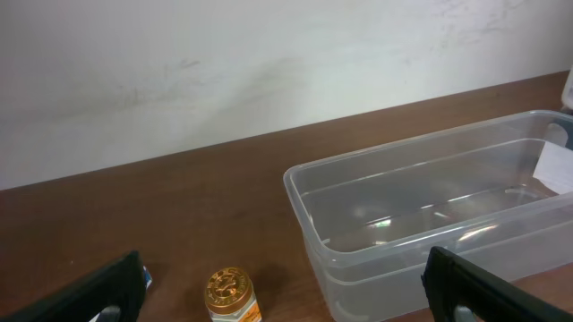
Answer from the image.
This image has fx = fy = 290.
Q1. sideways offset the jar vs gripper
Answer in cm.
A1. left: 4.3

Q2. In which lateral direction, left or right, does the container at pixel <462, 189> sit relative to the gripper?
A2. right

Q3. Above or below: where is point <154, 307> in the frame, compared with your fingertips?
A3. below

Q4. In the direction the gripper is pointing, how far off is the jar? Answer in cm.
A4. 8.3

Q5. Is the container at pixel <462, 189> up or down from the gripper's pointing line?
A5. down

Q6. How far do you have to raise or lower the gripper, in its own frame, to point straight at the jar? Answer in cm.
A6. down: 12.8

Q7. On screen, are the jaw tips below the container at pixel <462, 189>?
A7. yes

